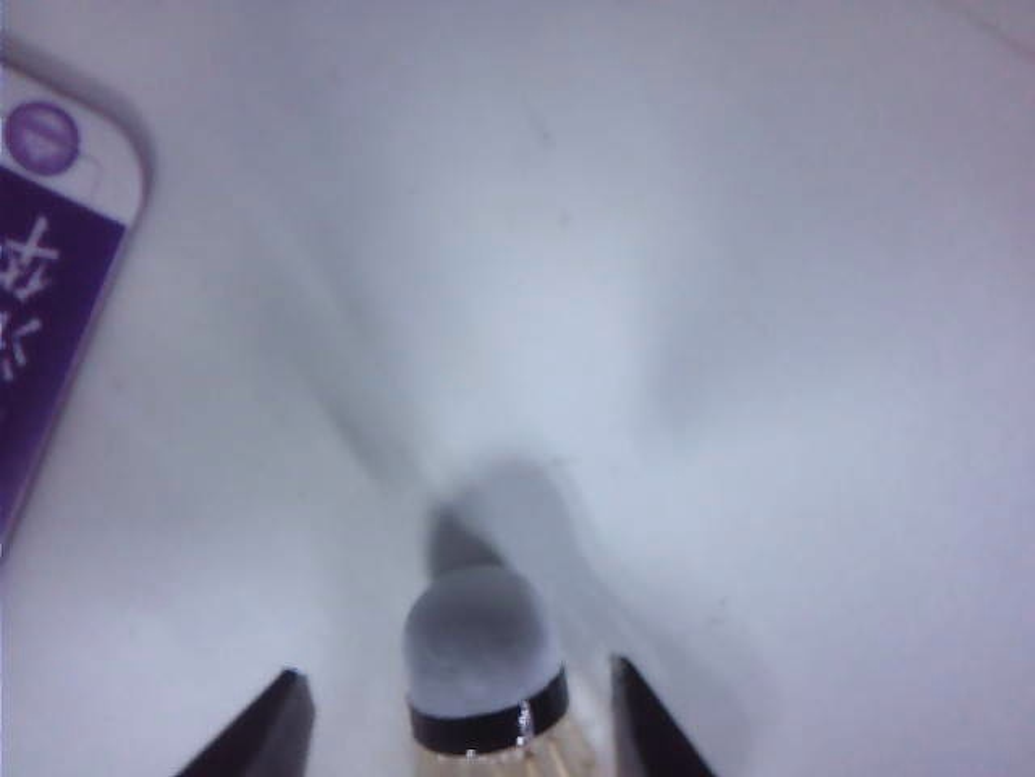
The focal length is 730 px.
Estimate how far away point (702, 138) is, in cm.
11.6
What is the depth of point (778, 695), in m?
0.143
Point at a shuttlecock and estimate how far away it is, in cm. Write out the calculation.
Position in the image: (490, 716)
Edge pixels: (409, 682), (563, 669)
Size in pixels = sqrt((563 - 409)^2 + (682 - 669)^2) = 155 px
Real size: about 2.5 cm
Depth = focal length * real size / size in pixels = 730 * 2.5 / 155 = 11.8 cm
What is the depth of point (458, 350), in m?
0.123
